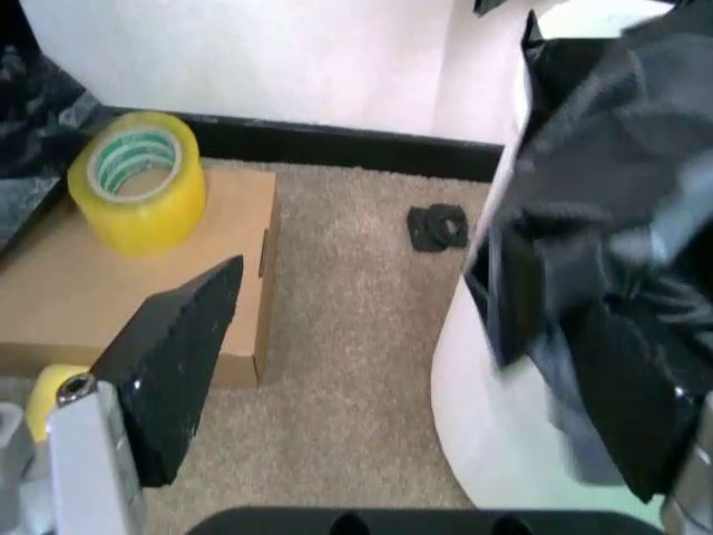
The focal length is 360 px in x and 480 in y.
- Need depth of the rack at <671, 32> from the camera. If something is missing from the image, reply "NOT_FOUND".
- NOT_FOUND
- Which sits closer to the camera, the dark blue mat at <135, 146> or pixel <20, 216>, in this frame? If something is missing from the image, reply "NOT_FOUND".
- NOT_FOUND
